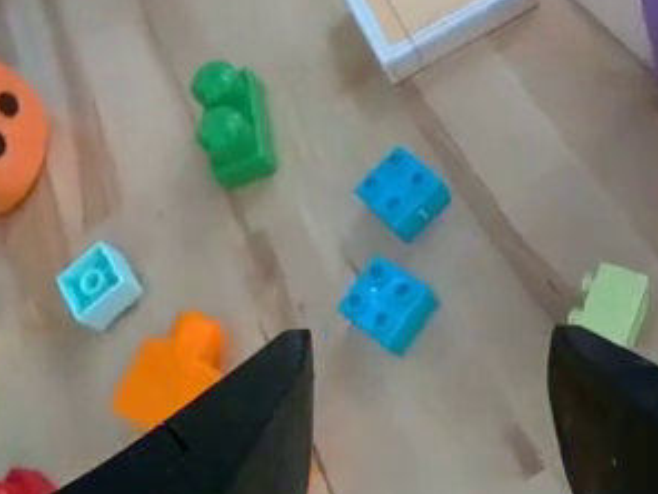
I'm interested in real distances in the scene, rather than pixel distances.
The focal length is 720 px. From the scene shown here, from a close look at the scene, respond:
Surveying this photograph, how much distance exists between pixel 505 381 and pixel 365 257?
9.3cm

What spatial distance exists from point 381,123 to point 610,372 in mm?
313

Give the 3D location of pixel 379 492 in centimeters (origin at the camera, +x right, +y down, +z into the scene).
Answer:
(2.2, 10.6, 31.2)

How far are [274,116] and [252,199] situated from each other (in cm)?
5.2

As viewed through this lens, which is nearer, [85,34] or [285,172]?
[285,172]

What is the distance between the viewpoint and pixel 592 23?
36.3cm

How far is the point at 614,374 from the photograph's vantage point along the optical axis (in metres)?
0.08

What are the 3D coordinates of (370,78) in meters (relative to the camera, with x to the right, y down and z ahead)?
(0.023, -0.093, 0.402)

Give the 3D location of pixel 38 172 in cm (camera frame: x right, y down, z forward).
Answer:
(-18.0, -4.7, 46.5)

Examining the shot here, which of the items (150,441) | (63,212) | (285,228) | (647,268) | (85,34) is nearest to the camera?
(150,441)

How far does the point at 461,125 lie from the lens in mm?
368

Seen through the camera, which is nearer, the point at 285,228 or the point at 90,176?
the point at 285,228

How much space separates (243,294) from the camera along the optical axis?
378 millimetres

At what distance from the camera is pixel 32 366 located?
411 millimetres

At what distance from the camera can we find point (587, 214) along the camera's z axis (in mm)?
325

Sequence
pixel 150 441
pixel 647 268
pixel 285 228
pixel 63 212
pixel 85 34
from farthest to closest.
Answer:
pixel 85 34, pixel 63 212, pixel 285 228, pixel 647 268, pixel 150 441

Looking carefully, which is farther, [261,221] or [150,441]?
[261,221]

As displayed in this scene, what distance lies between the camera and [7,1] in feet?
1.84

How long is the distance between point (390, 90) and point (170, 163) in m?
0.14

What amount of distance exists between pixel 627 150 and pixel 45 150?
0.35m

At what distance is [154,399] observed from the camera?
336 millimetres

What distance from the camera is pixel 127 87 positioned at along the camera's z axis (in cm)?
47.2

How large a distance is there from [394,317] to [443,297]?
1.21 inches
